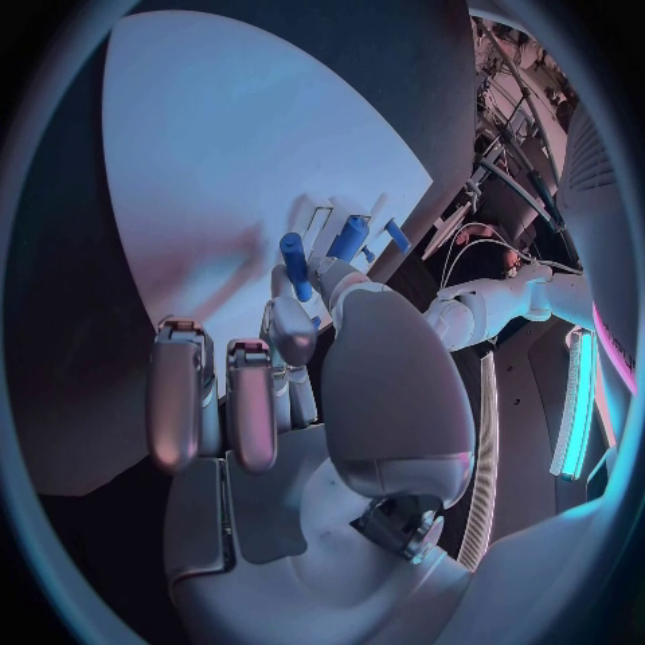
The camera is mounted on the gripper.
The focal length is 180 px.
What's the 3D distance point [354, 145] to point [234, 297] in millimeters? Reply in plain English.
Roughly 136 mm in a straight line.
What's the range from the camera to point [176, 206] in millimeters? Reply in plain English.
Maybe 63 mm.
Distance, point [242, 157] to point [176, 206] in millimeters? Reply in plain English.
My estimate is 37 mm.
Range to point [243, 307] in millimeters? Reply in plain English.
166 mm, roughly.
